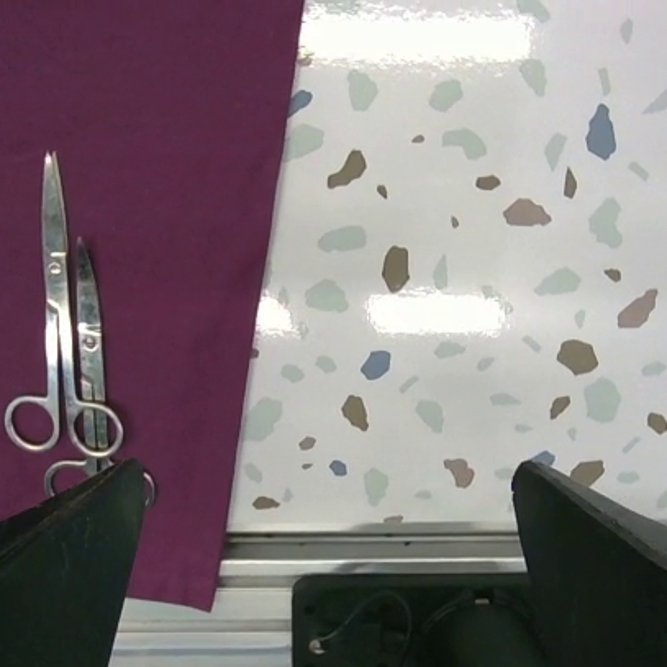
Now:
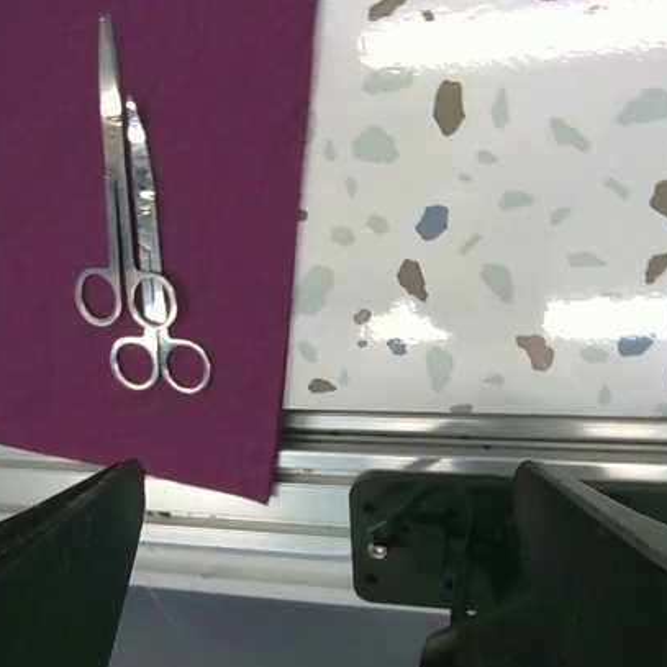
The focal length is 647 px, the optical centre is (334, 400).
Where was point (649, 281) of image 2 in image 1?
[553, 417]
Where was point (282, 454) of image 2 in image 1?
[224, 563]
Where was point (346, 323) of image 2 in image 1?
[292, 448]
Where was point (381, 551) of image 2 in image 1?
[320, 646]
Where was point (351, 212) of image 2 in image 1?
[301, 352]
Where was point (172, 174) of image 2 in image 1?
[121, 311]
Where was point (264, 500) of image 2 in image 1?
[207, 607]
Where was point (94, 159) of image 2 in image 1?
[32, 291]
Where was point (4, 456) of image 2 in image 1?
out of view
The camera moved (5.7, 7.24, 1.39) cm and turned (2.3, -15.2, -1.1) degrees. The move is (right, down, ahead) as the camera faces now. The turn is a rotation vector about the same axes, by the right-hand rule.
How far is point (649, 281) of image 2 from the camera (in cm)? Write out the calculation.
Same point in image 1: (553, 417)
Lens distortion: small
Without the rotation = (553, 417) rotated by (-2.3, 15.2, 1.1) degrees = (769, 454)
Disparity in y = 454 - 281 = 173 px
Pixels from centre = 454 - 400 = 54 px
Depth = (focal length * move down - pixels from centre * move ahead) / disparity = (647 * 7.24 - 54 * 1.39) / 173 = (4684.28 - 75.06) / 173 = 4609.22 / 173 = 26.6 cm
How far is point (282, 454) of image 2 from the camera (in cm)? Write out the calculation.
Same point in image 1: (224, 563)
Lens distortion: small
Without the rotation = (224, 563) rotated by (-2.3, 15.2, 1.1) degrees = (393, 589)
Disparity in y = 589 - 454 = 135 px
Pixels from centre = 589 - 400 = 189 px
Depth = (focal length * move down - pixels from centre * move ahead) / disparity = (647 * 7.24 - 189 * 1.39) / 135 = (4684.28 - 262.71) / 135 = 4421.57 / 135 = 32.8 cm
